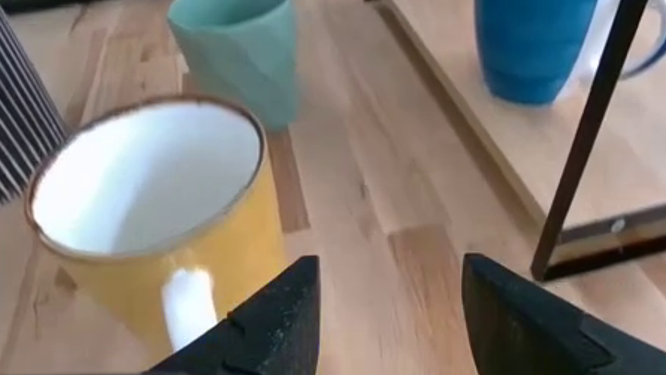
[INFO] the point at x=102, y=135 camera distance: 0.22 meters
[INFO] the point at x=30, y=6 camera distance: 0.62 meters
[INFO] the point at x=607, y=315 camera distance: 0.25 meters
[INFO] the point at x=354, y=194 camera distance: 0.33 meters
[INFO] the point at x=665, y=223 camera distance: 0.29 meters
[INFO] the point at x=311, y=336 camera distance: 0.09 meters
